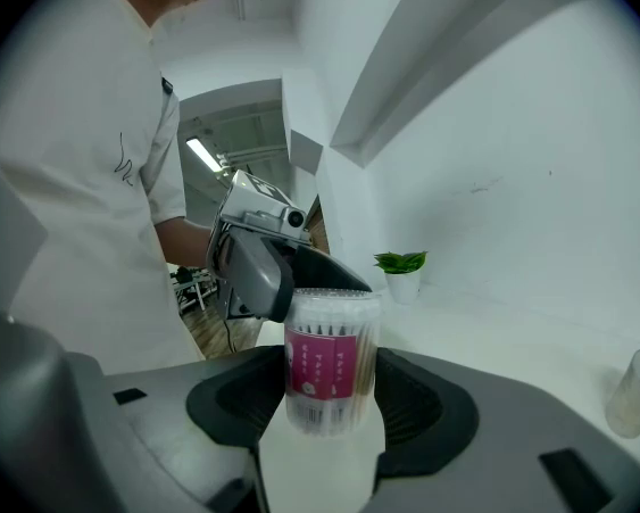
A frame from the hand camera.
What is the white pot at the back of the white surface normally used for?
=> Holding a plant
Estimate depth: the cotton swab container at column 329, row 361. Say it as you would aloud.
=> Seven centimetres.
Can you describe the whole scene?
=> Two dark gray grippers meet at a clear, pink-labeled cylindrical container in a white-walled room. A person in a white short-sleeved top stands on the left, and a small green plant in a white pot sits on the white surface behind. Through an opening in the background, a lit ceiling light and a wooden-looking floor can be seen.
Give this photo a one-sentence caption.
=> A gripper holds a clear container with a pink label above a white surface as a second gripper reaches toward its top.
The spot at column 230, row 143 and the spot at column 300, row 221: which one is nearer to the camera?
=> The spot at column 300, row 221.
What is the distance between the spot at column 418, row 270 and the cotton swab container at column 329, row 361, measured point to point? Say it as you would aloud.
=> Forty-six centimetres.
